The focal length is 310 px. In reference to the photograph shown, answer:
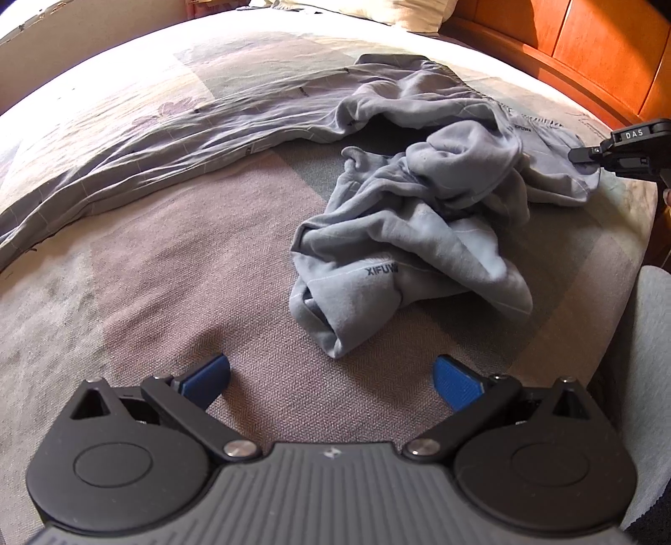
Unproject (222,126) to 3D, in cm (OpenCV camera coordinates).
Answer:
(-10.8, -15.3, 26.5)

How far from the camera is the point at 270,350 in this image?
0.154 m

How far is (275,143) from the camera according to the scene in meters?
0.242

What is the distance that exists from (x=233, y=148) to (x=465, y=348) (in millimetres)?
225

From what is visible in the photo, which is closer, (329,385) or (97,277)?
(329,385)

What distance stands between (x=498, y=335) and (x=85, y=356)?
0.812 feet

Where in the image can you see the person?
(654, 377)

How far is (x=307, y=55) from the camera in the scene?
1.350 ft

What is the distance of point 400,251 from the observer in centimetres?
15.8

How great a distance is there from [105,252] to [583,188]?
0.425m

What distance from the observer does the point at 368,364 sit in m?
0.153

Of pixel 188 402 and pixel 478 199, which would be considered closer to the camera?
pixel 188 402

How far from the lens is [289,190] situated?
22.0cm

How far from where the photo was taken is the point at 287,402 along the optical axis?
14.0cm

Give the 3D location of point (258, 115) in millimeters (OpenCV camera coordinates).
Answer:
(-76, -172, 281)

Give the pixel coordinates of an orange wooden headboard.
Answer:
(587, 50)

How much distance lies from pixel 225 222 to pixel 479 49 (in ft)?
2.856

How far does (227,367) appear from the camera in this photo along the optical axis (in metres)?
0.138

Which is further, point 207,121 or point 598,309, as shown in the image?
point 207,121

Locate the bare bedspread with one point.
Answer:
(167,260)
